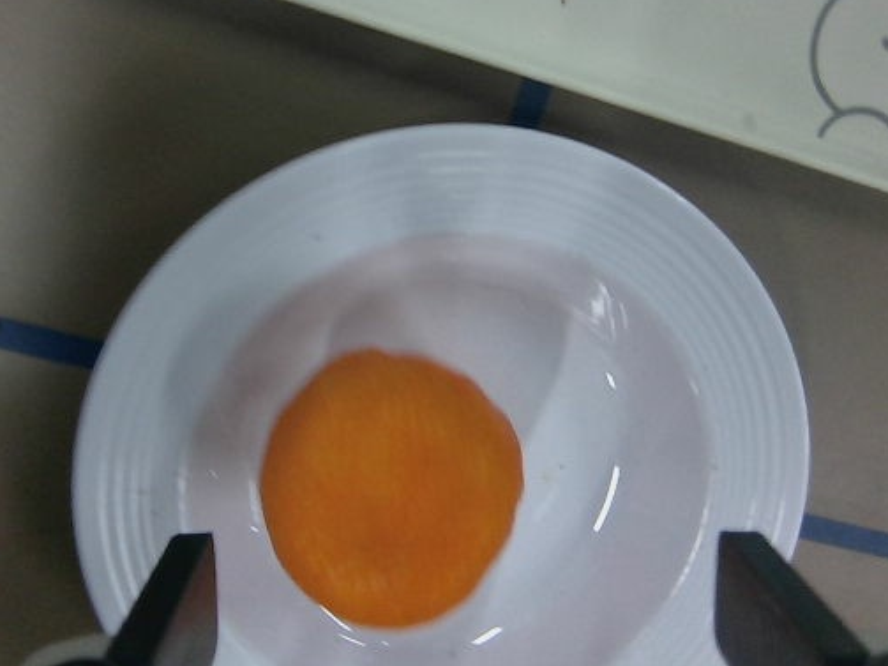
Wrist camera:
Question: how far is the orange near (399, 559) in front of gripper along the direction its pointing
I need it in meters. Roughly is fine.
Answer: About 0.07m

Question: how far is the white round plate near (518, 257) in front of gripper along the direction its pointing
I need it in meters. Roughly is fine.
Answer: About 0.10m

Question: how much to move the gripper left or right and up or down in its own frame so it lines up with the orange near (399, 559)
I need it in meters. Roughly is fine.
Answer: 0.01m left and 0.03m down

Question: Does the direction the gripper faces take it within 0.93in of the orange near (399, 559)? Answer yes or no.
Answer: No

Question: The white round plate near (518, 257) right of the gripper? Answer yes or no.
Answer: Yes

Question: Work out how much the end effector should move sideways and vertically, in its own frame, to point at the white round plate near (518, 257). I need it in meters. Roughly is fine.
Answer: 0.03m right and 0.05m up

